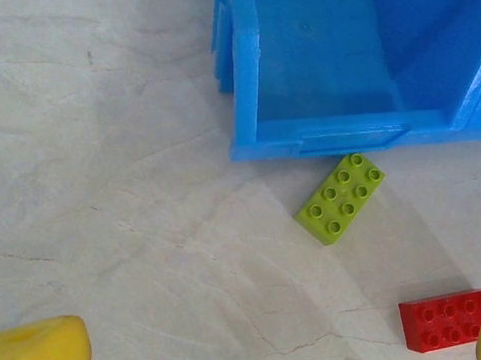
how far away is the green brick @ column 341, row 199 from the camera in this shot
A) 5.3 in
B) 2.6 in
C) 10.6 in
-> C
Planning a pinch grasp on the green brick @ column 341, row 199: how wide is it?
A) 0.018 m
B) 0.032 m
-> B
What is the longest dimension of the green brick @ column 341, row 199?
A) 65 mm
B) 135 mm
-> A
